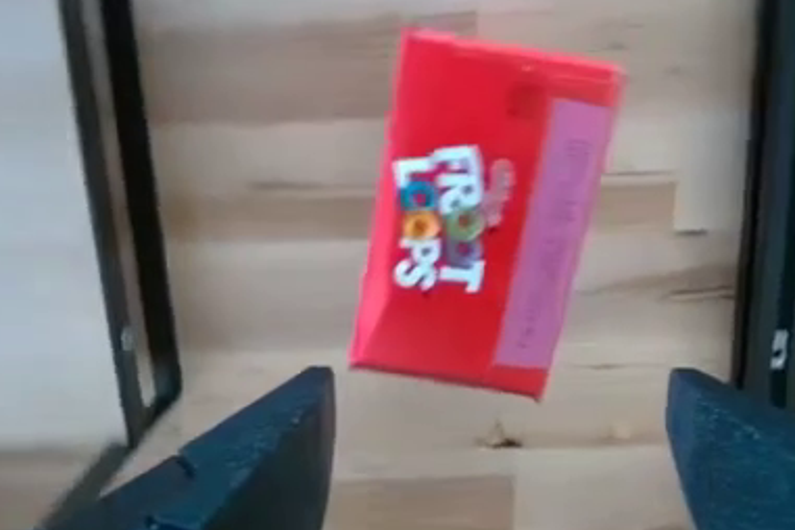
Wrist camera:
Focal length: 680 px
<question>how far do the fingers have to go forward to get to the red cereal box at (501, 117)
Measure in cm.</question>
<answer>3.5 cm</answer>
